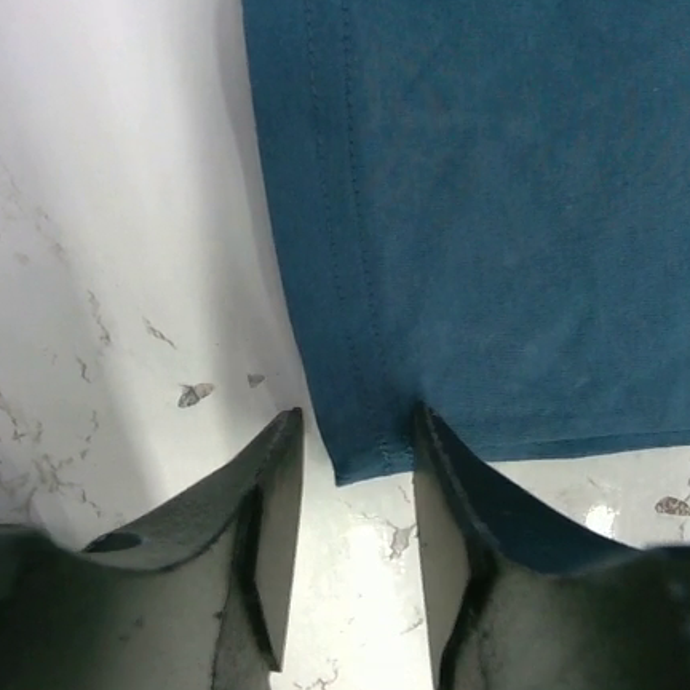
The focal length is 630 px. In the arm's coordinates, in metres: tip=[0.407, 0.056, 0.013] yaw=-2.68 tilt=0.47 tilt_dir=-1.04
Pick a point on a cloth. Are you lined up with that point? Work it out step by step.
Cloth: pixel (564, 184)
Where the gripper would land: (355, 421)
Offset right in the picture: about 0.043 m
Offset up in the picture: about 0.056 m
Picture right, in the arm's axes = (cos(yaw), sin(yaw)) = (cos(-2.68), sin(-2.68)) = (-0.895, -0.445)
Picture up, in the arm's axes = (-sin(yaw), cos(yaw)) = (0.445, -0.895)
Move = offset right * picture right + offset up * picture up = 0.043 * (-0.895, -0.445) + 0.056 * (0.445, -0.895) = (-0.014, -0.069) m
New position = tip + move = (0.407, 0.056) + (-0.014, -0.069) = (0.393, -0.013) m
Length of the move = sqrt((-0.014)^2 + (-0.069)^2) = 0.070 m
Lined up (within 0.02 m)? 0.070 >= 0.02, so no
